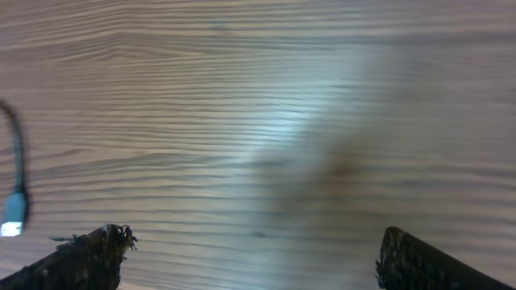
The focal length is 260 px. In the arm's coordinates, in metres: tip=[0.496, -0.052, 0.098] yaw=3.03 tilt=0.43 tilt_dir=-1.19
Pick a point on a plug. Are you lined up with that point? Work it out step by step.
Plug: pixel (14, 209)
Going straight down, the gripper lands at: (285, 183)
Gap right in the image ≈ -0.270 m
Gap up in the image ≈ -0.041 m
Image right, in the arm's axes = (cos(yaw), sin(yaw)) = (cos(3.03), sin(3.03)) = (-0.994, 0.111)
Image up, in the arm's axes = (-sin(yaw), cos(yaw)) = (-0.111, -0.994)
Move = gap right × image right + gap up × image up = -0.270 × (-0.994, 0.111) + (-0.041) × (-0.111, -0.994) = (0.273, 0.011) m
Target = tip + move = (0.496, -0.052) + (0.273, 0.011) = (0.769, -0.041) m
Distance to move = √(0.273² + 0.011²) = 0.273 m
Lined up (within 0.02 m)? 0.273 ≥ 0.02, so no
